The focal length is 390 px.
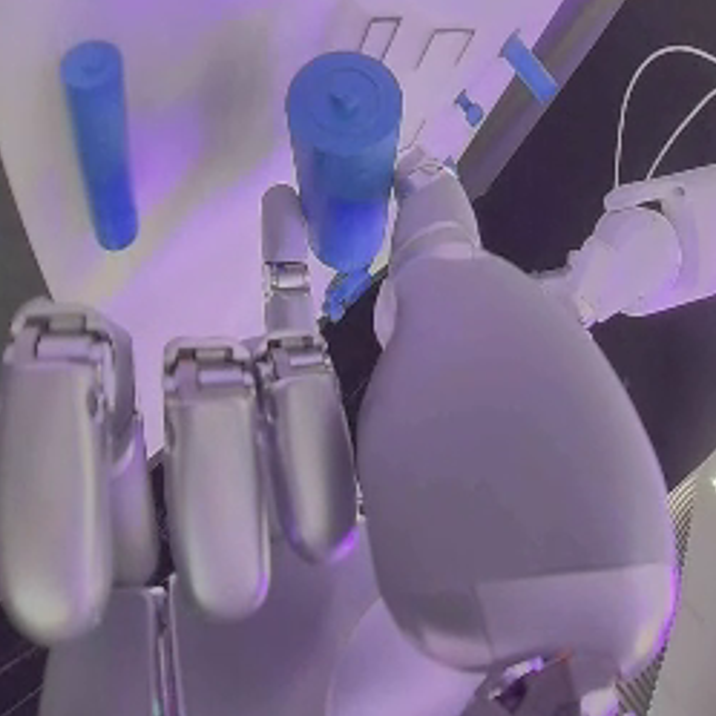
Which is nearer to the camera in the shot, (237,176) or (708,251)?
(237,176)

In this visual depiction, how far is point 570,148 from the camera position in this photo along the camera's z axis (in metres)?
0.659

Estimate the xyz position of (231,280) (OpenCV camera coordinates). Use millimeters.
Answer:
(-70, -33, 206)

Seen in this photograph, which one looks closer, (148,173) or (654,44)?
(148,173)

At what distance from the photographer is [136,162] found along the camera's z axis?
101mm

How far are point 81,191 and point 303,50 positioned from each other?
0.267ft

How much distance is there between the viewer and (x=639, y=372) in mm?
861

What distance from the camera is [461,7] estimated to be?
158mm

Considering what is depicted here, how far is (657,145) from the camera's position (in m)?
0.554

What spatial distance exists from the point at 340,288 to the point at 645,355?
0.875 meters

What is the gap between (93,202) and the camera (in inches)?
3.32

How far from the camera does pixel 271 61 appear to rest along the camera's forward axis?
0.110 m

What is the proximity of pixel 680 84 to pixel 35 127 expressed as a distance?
83.7 cm

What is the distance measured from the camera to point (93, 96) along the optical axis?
6.1 centimetres

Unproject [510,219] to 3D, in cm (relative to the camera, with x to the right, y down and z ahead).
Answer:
(34.7, -24.6, 81.8)

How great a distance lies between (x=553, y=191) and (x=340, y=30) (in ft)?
2.497

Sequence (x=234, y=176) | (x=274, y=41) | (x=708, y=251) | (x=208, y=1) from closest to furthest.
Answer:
1. (x=208, y=1)
2. (x=274, y=41)
3. (x=234, y=176)
4. (x=708, y=251)

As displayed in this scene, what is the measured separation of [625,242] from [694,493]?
6.879 feet

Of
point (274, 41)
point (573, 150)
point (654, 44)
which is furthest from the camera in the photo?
point (573, 150)

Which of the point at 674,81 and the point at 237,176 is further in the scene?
the point at 674,81

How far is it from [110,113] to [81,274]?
0.067 m

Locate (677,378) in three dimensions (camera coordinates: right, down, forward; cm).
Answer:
(82.2, 6.7, 80.8)

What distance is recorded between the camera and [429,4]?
14.1 cm
